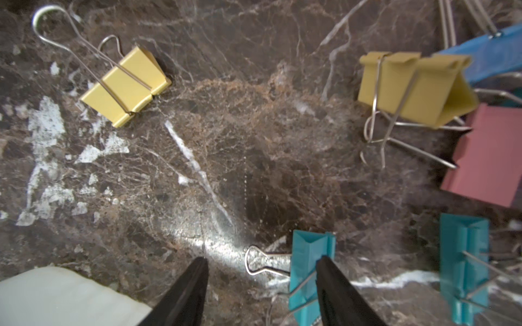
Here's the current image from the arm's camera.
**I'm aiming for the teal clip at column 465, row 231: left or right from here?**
Right, judging by the image.

